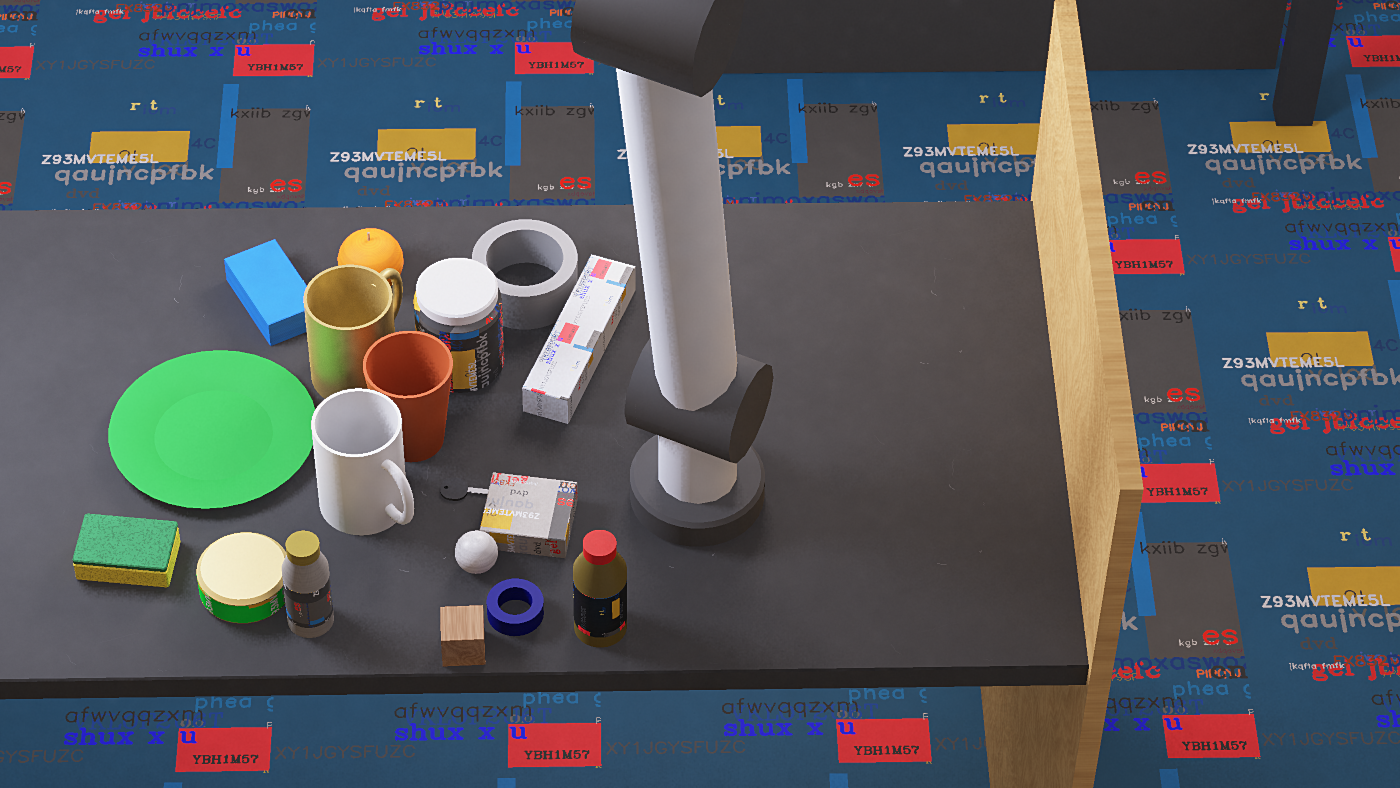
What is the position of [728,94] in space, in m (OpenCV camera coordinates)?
(0.038, -0.403, 4.860)

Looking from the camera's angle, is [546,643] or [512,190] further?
[512,190]

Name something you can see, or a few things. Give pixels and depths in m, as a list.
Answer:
- jar (463,319): 3.404 m
- block (462,635): 3.245 m

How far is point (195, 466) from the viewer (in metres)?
3.42

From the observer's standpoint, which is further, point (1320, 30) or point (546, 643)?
point (1320, 30)

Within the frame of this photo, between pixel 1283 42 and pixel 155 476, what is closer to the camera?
pixel 155 476

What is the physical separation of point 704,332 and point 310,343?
18.76 inches

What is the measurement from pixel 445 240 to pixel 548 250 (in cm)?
11.4

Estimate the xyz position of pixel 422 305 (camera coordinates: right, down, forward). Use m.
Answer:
(-0.262, -0.084, 3.413)

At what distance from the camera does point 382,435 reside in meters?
3.38

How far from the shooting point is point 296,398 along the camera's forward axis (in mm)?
3461

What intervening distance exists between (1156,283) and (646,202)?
1.77 meters

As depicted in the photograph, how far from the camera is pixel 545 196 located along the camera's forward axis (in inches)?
186.24

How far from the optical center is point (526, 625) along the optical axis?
10.781ft

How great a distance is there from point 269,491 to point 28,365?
299mm

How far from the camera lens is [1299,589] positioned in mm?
4321

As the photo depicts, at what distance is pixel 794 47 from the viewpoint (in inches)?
190.87

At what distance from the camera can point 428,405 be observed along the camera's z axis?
3358 millimetres
